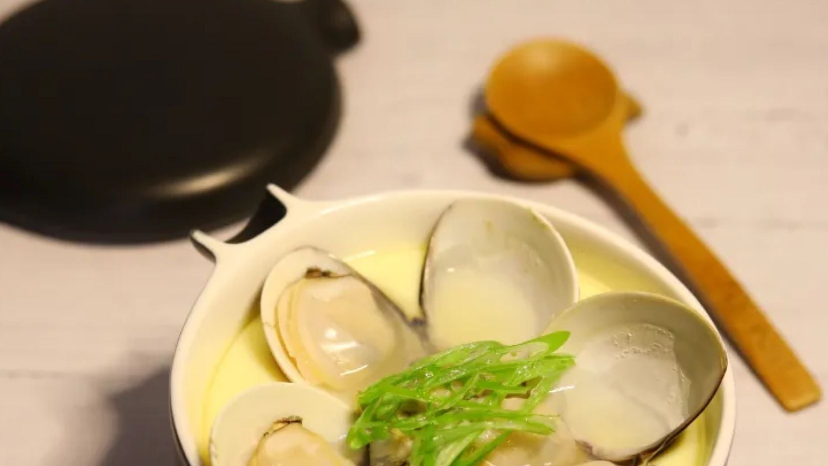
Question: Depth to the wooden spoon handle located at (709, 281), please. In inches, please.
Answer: 12.9 in.

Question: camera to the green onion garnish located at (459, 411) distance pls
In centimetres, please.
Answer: 24.4 cm.

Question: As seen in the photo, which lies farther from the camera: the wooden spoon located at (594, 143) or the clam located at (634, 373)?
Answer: The wooden spoon.

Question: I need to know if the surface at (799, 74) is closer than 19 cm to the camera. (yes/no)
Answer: No.

